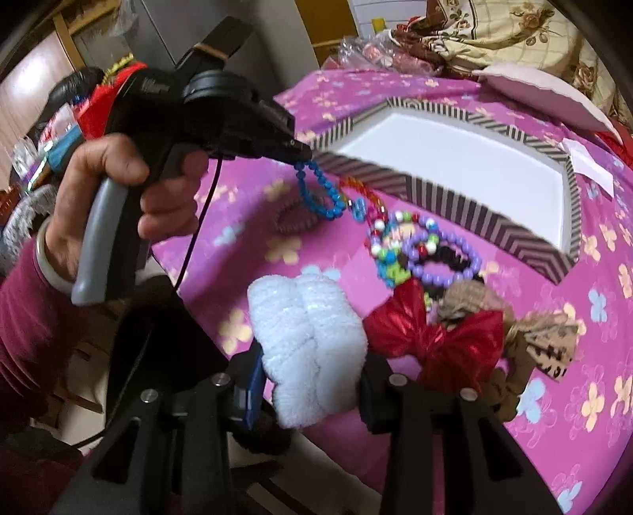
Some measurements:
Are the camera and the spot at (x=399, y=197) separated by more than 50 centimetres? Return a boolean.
false
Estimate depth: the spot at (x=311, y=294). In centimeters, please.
11.0
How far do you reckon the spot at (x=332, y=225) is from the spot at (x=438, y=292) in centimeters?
12.7
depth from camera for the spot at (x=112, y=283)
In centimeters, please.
10.6
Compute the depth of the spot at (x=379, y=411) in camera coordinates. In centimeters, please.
6.7
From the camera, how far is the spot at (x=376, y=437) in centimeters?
12.8
